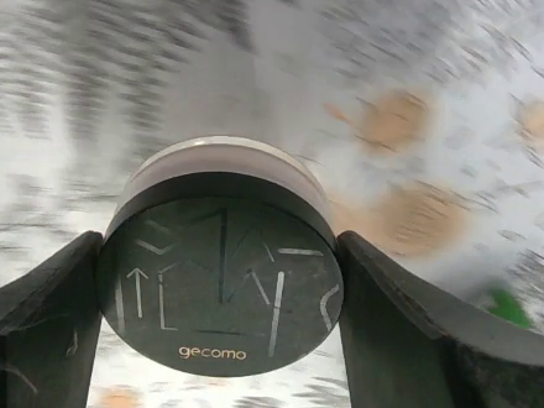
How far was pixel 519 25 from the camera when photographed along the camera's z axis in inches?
6.36

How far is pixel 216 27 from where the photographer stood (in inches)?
6.42

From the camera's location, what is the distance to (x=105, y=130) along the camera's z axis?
181 mm

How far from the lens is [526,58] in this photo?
166mm

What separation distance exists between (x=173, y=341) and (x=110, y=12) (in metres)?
0.102

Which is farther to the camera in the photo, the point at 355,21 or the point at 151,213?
the point at 355,21

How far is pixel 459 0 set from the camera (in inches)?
6.24

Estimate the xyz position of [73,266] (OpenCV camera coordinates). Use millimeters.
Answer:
(-42, 13, 111)

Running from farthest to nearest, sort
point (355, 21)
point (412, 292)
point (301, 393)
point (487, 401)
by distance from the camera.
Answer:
point (301, 393) > point (355, 21) > point (412, 292) > point (487, 401)

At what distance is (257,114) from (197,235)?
0.067 metres

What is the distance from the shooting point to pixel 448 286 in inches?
8.15

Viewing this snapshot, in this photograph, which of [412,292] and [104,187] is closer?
[412,292]

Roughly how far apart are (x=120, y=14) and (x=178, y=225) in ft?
0.265

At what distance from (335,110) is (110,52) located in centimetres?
7.6

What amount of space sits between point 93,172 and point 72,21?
0.053 m

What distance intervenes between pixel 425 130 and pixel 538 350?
11.6cm

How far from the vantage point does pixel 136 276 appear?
0.420 ft

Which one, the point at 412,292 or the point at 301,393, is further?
the point at 301,393

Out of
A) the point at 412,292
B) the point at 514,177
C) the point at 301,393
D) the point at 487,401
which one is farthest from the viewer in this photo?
the point at 301,393

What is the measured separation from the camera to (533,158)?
0.182 m

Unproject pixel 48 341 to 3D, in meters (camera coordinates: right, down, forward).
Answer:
(-0.041, 0.025, 0.096)

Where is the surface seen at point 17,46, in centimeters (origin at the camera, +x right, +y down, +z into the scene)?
(-8.4, -5.2, 16.7)

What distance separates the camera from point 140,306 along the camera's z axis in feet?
0.434
